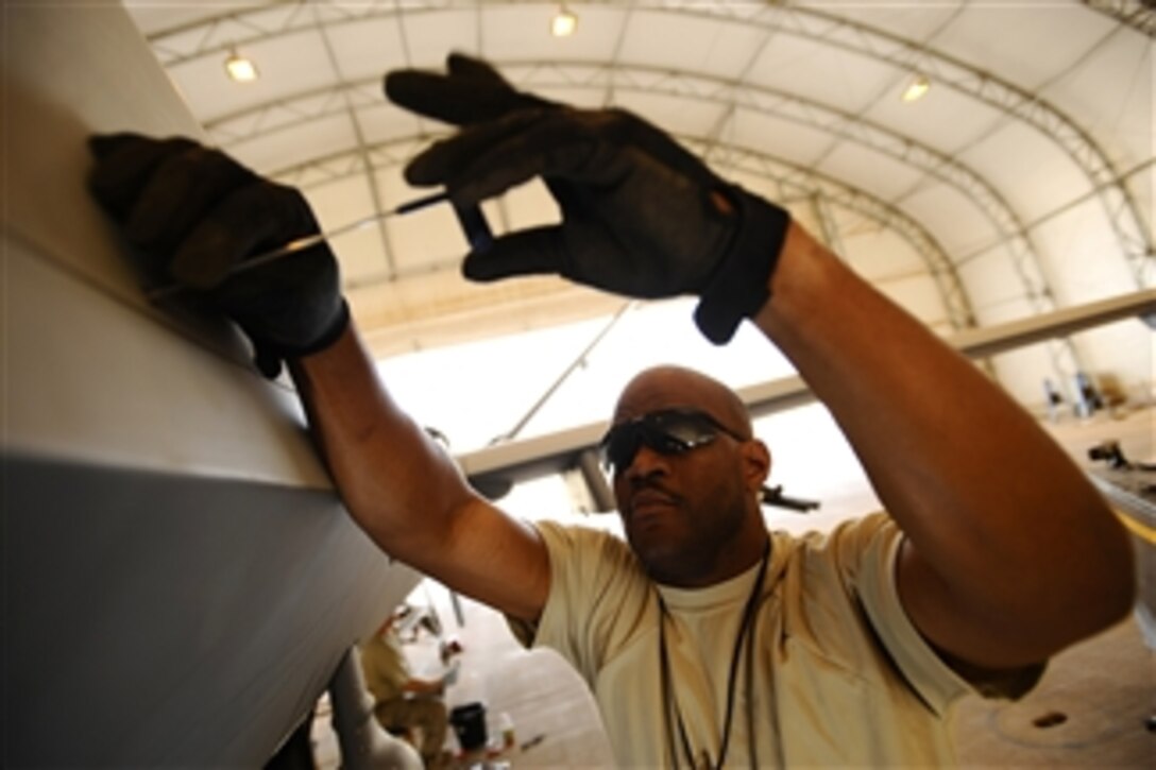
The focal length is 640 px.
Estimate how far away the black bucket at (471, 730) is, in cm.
487.9
